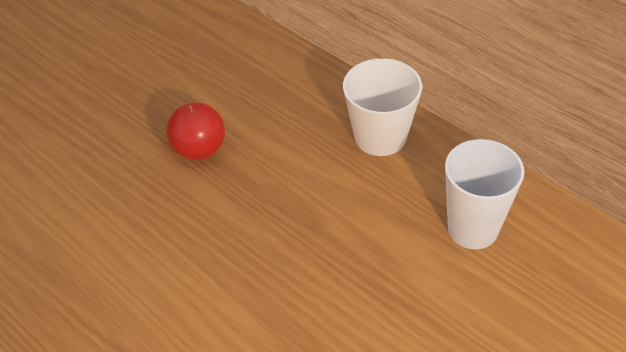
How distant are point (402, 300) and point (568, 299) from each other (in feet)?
0.570

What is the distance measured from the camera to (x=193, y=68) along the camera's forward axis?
111.1 centimetres

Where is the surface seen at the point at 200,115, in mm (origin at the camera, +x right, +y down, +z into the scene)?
(-132, -71, 966)

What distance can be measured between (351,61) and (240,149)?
3.842ft

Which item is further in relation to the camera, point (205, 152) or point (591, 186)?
point (591, 186)

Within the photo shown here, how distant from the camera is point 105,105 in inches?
42.24

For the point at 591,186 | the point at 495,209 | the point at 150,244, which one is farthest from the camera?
the point at 591,186

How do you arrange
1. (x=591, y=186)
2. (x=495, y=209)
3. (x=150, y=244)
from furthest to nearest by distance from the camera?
(x=591, y=186)
(x=150, y=244)
(x=495, y=209)

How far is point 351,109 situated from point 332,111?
10.2 cm

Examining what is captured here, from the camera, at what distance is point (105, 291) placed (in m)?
0.890

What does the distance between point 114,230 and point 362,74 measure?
34.4cm

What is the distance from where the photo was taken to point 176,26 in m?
1.169

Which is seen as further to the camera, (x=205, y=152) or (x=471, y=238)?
(x=205, y=152)

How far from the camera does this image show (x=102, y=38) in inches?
45.58

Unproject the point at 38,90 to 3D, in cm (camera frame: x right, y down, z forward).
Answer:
(-36.6, -11.4, 109.5)

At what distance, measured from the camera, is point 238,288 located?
886 millimetres

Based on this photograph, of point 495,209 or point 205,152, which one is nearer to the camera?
point 495,209

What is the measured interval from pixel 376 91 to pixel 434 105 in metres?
1.044

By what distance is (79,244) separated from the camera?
0.931m

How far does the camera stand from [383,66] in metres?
0.985

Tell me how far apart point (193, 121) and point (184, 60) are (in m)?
0.190

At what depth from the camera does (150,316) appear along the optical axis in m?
0.868

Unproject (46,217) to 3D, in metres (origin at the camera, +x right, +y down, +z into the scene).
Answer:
(-0.310, 0.048, 0.958)
